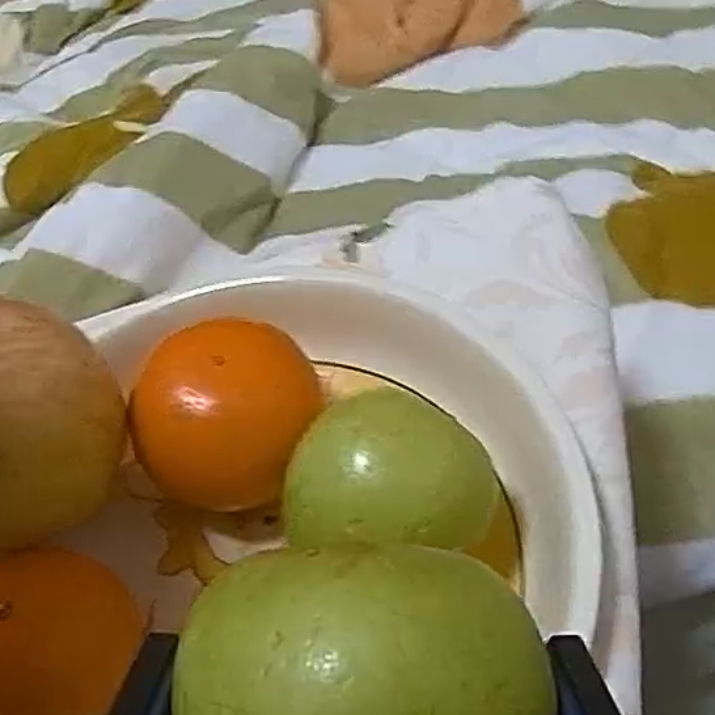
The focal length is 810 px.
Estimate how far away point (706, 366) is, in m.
0.386
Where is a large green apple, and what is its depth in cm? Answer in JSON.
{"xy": [367, 709], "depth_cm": 8.5}
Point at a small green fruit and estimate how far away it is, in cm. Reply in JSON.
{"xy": [381, 466], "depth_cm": 19.2}
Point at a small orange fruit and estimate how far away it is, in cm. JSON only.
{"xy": [221, 402], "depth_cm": 21.6}
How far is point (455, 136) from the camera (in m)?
0.637
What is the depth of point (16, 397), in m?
0.187
